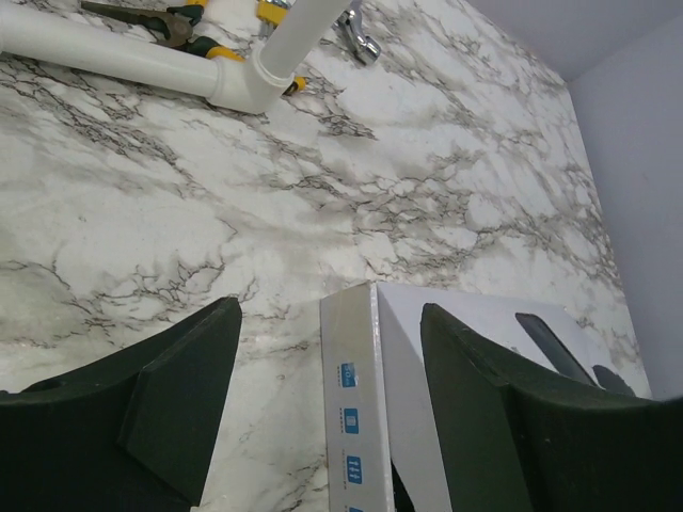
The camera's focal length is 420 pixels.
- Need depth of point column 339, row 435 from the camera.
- roughly 279 mm
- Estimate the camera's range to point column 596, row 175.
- roughly 794 mm
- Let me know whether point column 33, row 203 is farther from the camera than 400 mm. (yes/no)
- no
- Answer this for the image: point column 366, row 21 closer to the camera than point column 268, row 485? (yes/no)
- no
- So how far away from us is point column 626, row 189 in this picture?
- roughly 752 mm
